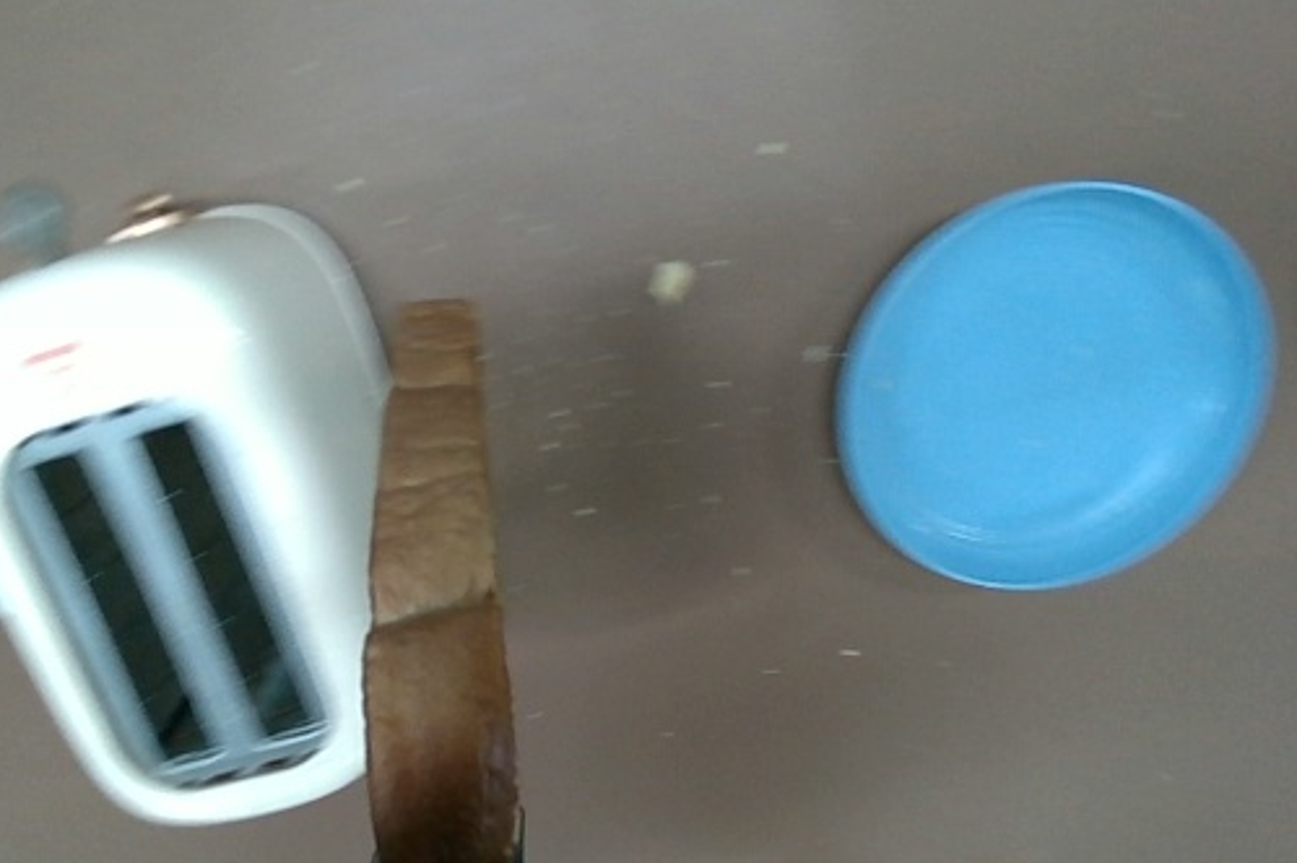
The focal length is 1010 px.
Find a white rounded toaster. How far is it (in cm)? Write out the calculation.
Location: (152, 409)
Endpoints: (107, 246), (275, 808)
Apparent size = √((275 − 107)² + (808 − 246)²) = 587 px
True size ≈ 21.7 cm
Depth = focal length × true size ÷ apparent size = 1010 × 21.7 ÷ 587 = 37.3 cm
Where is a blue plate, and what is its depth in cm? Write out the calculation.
Location: (1059, 378)
Endpoints: (840, 386), (1269, 386)
Apparent size = 1269 − 840 = 429 px
True size ≈ 20.2 cm
Depth = focal length × true size ÷ apparent size = 1010 × 20.2 ÷ 429 = 47.6 cm
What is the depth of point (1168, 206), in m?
0.44
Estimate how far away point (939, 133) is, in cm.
46.0
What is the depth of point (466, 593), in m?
0.14
